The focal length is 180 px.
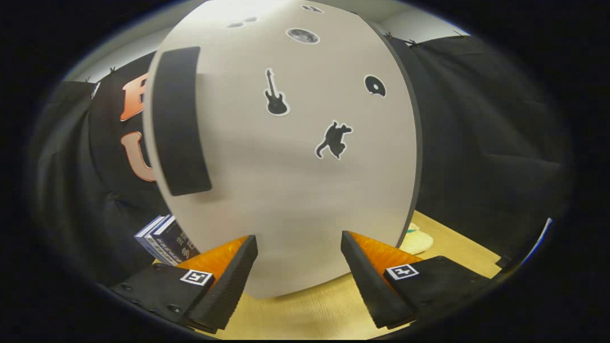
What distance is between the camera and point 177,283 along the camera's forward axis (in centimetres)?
5.9

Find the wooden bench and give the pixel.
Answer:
[297, 317]

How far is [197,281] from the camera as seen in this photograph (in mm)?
67

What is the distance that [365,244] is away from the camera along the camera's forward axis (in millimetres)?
130

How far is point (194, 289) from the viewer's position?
0.059 m

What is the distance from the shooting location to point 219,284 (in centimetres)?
7.5

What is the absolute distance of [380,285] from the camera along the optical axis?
0.242 ft

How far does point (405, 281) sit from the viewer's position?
68mm

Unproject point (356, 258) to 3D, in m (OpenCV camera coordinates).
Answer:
(0.038, 0.072, 0.116)

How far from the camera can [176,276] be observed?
0.065m

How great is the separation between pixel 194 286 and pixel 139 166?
86.6 cm

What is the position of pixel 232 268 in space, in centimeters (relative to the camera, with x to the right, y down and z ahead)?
(-4.5, 7.1, 9.6)

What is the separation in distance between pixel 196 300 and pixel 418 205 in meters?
1.218
